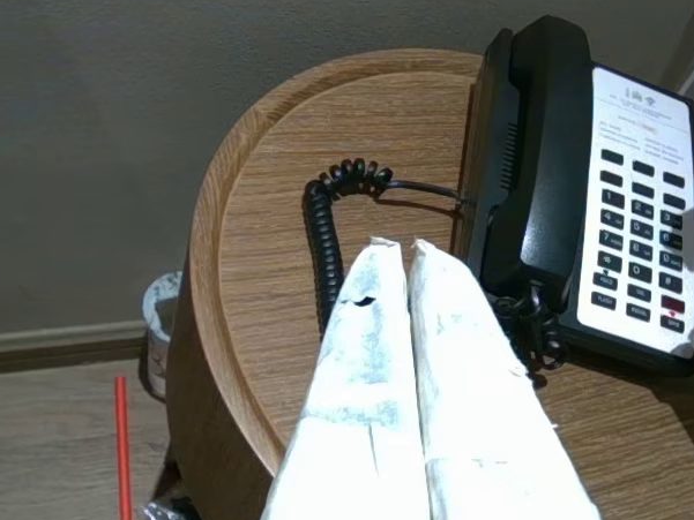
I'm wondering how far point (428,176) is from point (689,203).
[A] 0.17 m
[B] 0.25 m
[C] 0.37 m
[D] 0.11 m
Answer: A
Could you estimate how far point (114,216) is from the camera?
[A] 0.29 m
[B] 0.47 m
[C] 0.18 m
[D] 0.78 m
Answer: D
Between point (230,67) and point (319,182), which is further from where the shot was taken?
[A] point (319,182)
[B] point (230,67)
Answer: B
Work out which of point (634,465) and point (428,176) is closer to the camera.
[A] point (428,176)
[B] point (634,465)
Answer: B
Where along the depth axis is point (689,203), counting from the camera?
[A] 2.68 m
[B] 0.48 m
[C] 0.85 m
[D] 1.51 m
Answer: B
